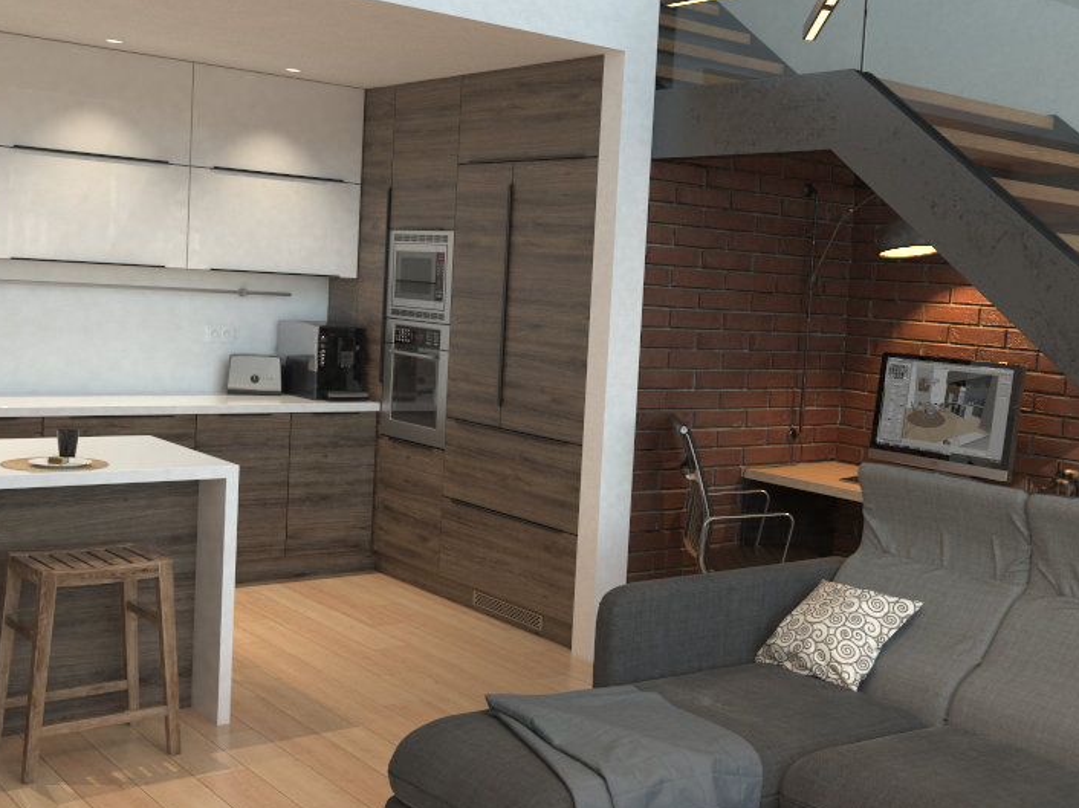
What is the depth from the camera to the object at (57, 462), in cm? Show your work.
Edge pixels: (28, 462), (92, 462)
True span across the view ~ 19.6 cm
Span in pixels = 92 - 28 = 64 px
Focal length ~ 1360 px
Distance = focal length * true span / span in pixels = 1360 * 19.6 / 64 = 416.5 cm
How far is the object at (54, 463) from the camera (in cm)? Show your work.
Edge pixels: (1, 464), (107, 464)
True span across the view ~ 32.6 cm
Span in pixels = 107 - 1 = 106 px
Distance = focal length * true span / span in pixels = 1360 * 32.6 / 106 = 418.3 cm
